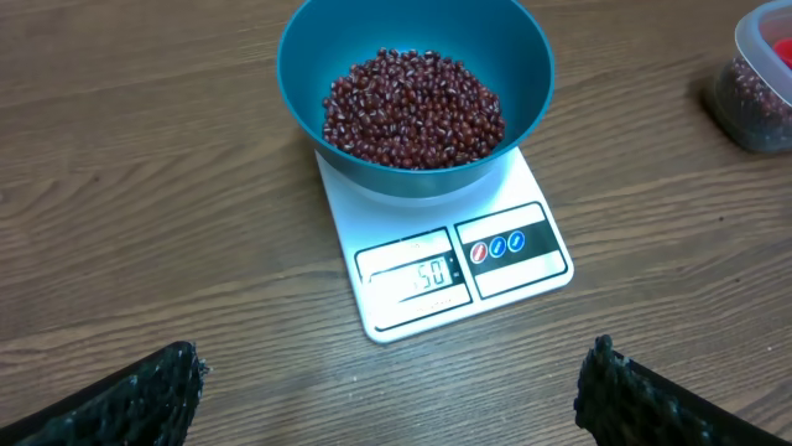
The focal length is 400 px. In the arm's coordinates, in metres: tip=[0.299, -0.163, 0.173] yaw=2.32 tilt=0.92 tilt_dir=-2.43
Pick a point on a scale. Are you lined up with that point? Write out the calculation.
Scale: at (458, 253)
Where the gripper would land, going straight down: (382, 401)
Offset right in the image ≈ 0.050 m
Offset up in the image ≈ 0.094 m
Image right, in the arm's axes = (cos(yaw), sin(yaw)) = (cos(2.32), sin(2.32)) = (-0.681, 0.732)
Image up, in the arm's axes = (-sin(yaw), cos(yaw)) = (-0.732, -0.681)
Move = offset right × image right + offset up × image up = 0.050 × (-0.681, 0.732) + 0.094 × (-0.732, -0.681) = (-0.103, -0.027) m
Goal = tip + move = (0.299, -0.163) + (-0.103, -0.027) = (0.196, -0.190) m
Distance to move = √((-0.103)² + (-0.027)²) = 0.106 m
Lined up (within 0.02 m)? 0.106 ≥ 0.02, so no
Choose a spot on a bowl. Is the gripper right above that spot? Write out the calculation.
Bowl: at (485, 32)
Where the gripper would land, going straight down: (382, 401)
Offset right in the image ≈ 0.069 m
Offset up in the image ≈ 0.242 m
Image right, in the arm's axes = (cos(yaw), sin(yaw)) = (cos(2.32), sin(2.32)) = (-0.681, 0.732)
Image up, in the arm's axes = (-sin(yaw), cos(yaw)) = (-0.732, -0.681)
Move = offset right × image right + offset up × image up = 0.069 × (-0.681, 0.732) + 0.242 × (-0.732, -0.681) = (-0.224, -0.114) m
Goal = tip + move = (0.299, -0.163) + (-0.224, -0.114) = (0.075, -0.277) m
Distance to move = √((-0.224)² + (-0.114)²) = 0.251 m
Lined up (within 0.02 m)? 0.251 ≥ 0.02, so no
